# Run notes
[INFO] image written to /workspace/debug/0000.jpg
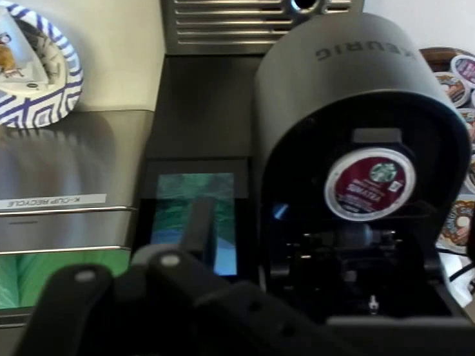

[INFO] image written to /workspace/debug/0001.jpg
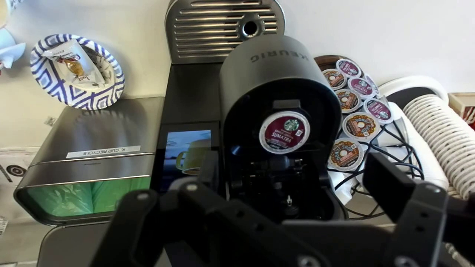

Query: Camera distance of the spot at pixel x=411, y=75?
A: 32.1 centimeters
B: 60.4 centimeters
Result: B
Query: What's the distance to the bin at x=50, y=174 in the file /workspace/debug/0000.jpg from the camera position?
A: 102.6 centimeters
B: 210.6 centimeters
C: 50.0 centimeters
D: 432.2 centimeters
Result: C
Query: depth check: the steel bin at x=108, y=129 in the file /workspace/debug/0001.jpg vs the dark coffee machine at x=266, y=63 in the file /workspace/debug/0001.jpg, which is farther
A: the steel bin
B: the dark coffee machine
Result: A
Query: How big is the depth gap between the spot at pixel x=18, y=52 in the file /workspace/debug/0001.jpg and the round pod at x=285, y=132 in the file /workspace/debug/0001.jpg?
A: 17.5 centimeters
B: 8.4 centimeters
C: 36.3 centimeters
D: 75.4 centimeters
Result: A
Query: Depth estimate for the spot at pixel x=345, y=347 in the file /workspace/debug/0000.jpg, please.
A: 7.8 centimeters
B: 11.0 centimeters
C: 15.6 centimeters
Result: A
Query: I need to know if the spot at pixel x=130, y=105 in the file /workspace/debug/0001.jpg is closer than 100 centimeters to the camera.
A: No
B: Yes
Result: B
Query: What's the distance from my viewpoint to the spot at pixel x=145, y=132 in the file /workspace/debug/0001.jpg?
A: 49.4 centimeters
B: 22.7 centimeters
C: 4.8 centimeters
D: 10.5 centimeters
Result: A
